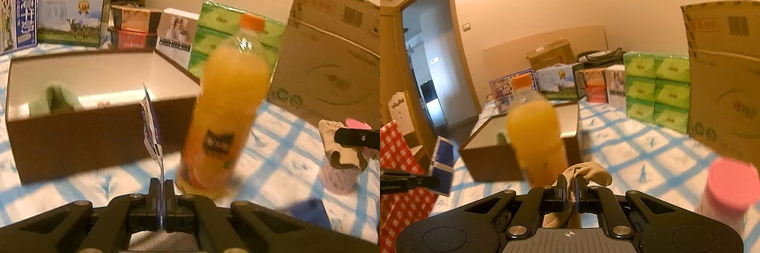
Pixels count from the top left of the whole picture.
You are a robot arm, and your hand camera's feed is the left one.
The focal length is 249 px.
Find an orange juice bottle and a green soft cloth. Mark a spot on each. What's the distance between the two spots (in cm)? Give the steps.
Orange juice bottle: pixel (227, 119), depth ≈ 29.8 cm
Green soft cloth: pixel (54, 99), depth ≈ 42.5 cm
Gap in the image plane ≈ 28.1 cm
Depth gap = 42.5 − 29.8 = 12.7 cm
Total distance = √(gap in the image plane² + depth gap²) = √(28.1² + 12.7²) = 30.8 cm
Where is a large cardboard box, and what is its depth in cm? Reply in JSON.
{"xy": [345, 60], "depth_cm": 51.1}
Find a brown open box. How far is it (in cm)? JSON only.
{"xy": [89, 129], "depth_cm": 33.1}
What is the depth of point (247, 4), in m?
1.137
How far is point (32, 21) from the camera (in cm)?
79.0
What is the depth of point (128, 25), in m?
0.848
